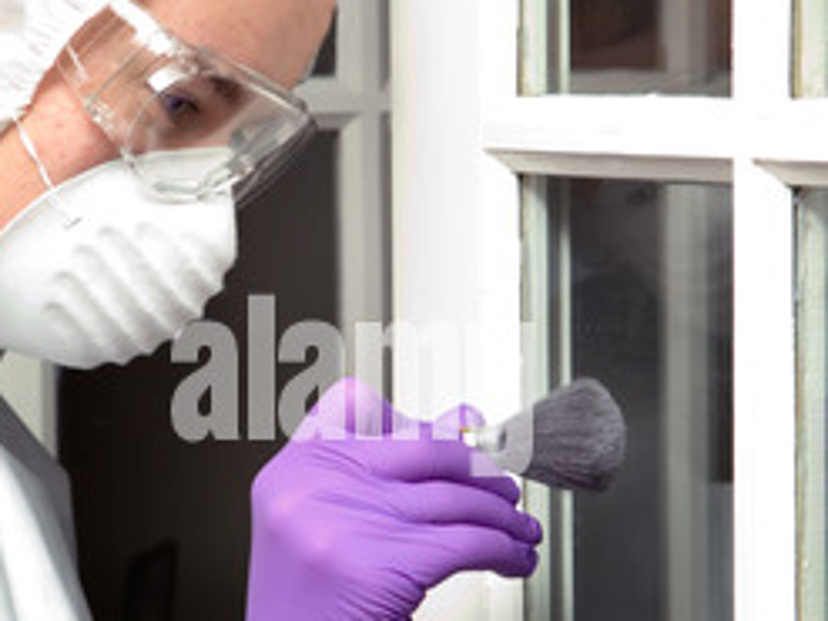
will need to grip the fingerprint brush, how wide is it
4 cm
